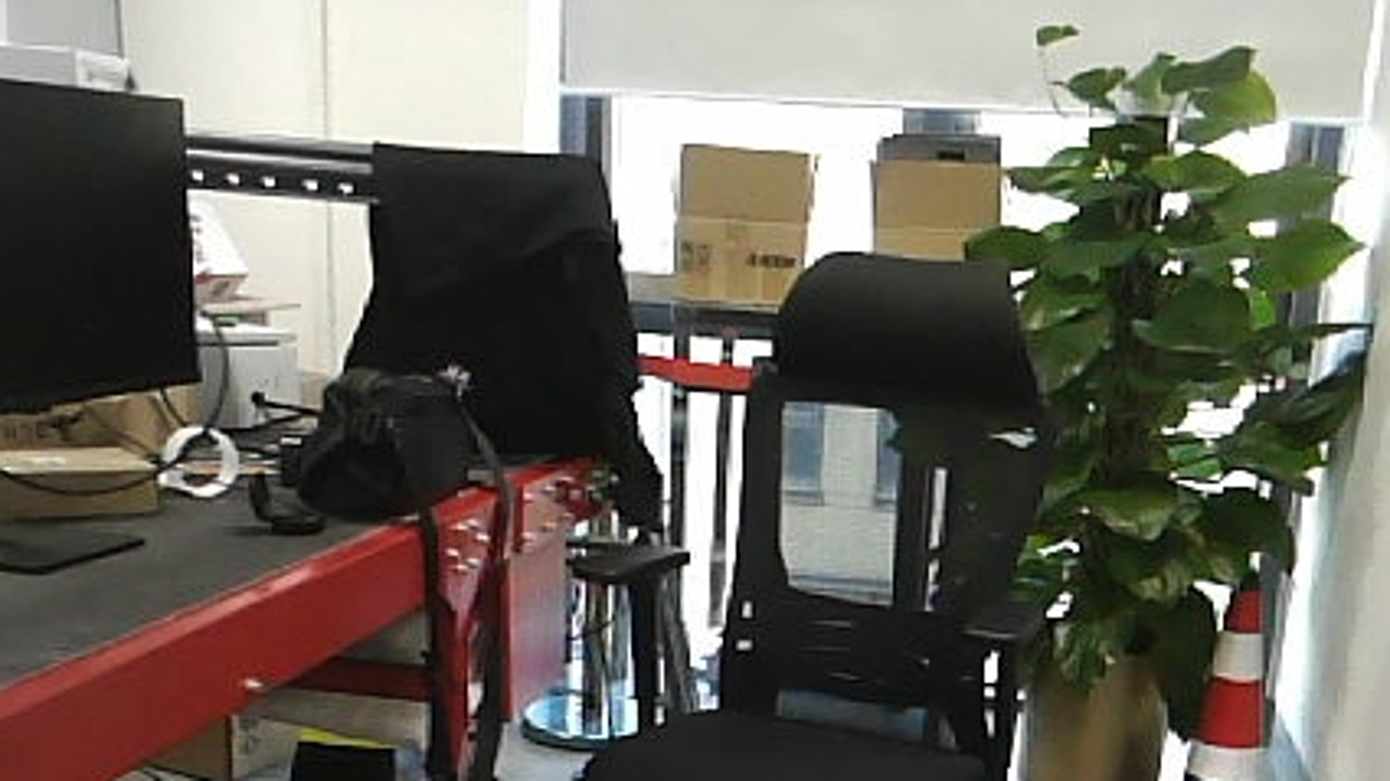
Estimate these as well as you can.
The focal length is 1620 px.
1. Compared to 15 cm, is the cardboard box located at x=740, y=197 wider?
yes
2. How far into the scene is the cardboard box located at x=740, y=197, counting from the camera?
About 2.992 m from the camera.
